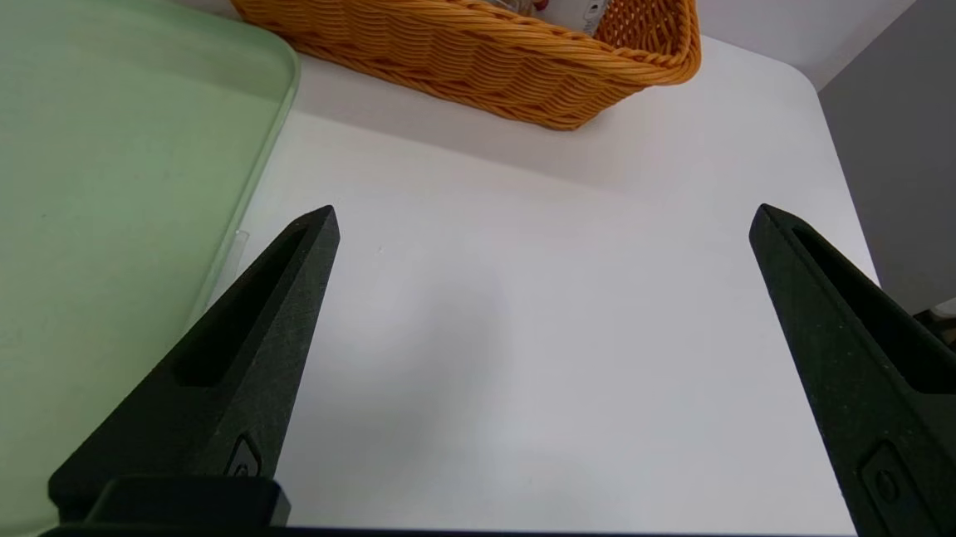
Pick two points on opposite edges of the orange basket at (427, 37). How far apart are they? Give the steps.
True size ~ 23.9 cm
Edges: (281, 36), (698, 36)
Size in pixels = 698 - 281 = 417 px
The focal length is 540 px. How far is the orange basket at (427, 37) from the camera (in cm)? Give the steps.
Depth = focal length * true size / size in pixels = 540 * 23.9 / 417 = 30.9 cm
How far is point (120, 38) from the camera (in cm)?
29.3
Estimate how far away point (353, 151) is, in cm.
30.2
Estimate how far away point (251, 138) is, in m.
0.284
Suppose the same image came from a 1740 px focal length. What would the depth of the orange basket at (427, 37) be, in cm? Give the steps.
Depth = focal length * true size / size in pixels = 1740 * 23.9 / 417 = 99.7 cm
